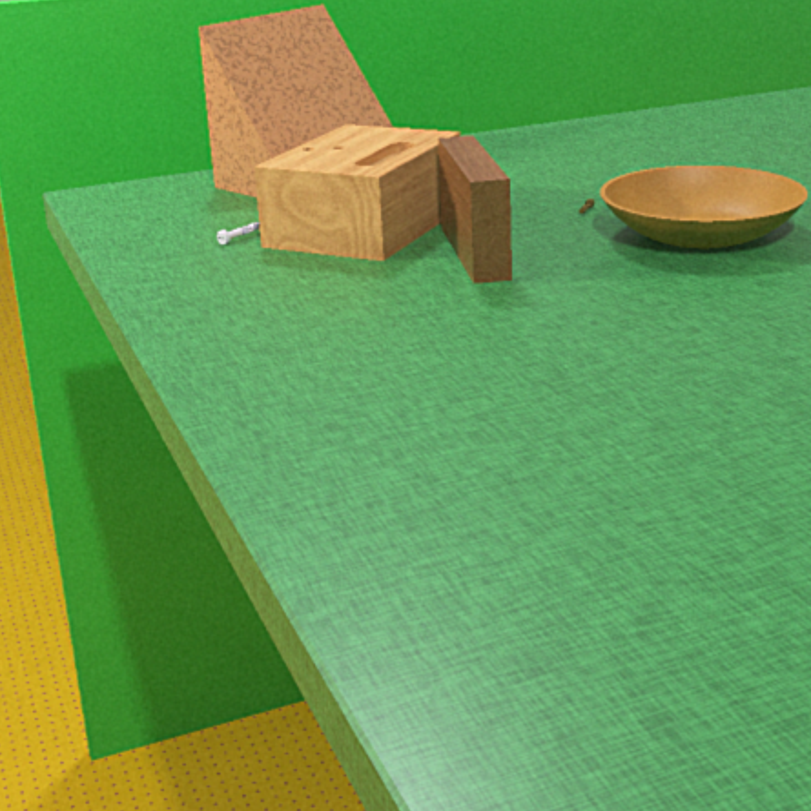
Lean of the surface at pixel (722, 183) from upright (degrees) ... 40
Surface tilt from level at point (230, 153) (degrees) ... 90
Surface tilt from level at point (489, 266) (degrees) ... 90
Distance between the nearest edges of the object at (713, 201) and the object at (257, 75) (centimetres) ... 20.3
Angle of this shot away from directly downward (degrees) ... 65
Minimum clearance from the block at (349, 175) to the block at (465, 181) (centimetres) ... 0.7
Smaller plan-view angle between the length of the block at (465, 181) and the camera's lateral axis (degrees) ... 82
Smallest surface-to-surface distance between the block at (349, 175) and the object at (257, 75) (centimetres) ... 1.2
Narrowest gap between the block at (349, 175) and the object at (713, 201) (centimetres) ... 10.8
